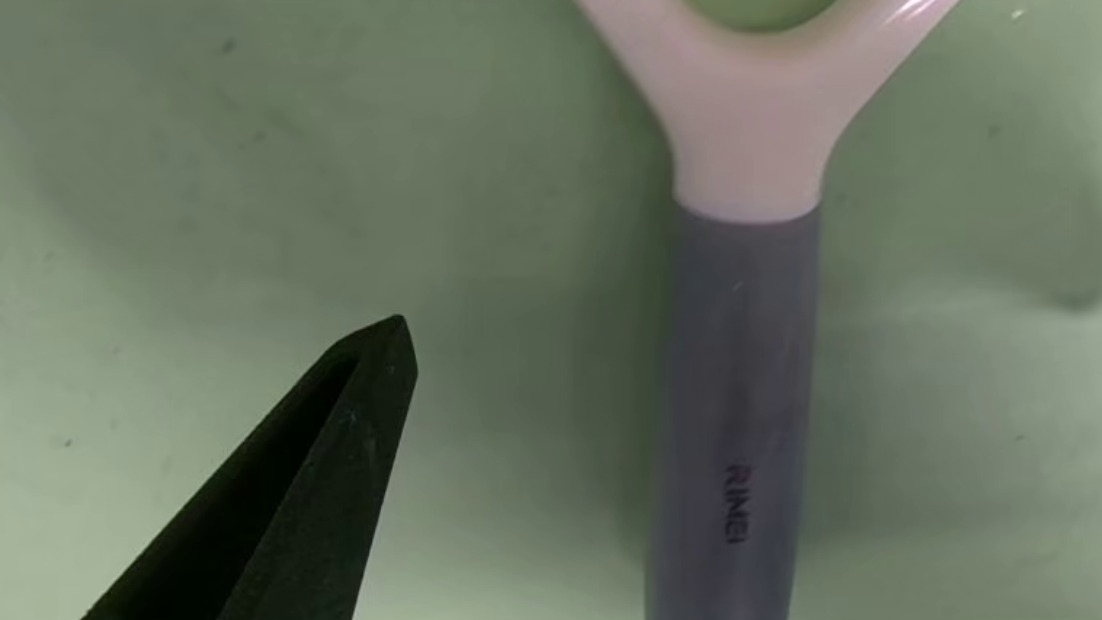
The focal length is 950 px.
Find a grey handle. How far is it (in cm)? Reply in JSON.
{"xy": [740, 319], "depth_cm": 11.4}
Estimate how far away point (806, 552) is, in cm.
16.5
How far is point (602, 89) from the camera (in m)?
0.11
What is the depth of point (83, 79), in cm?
11.0
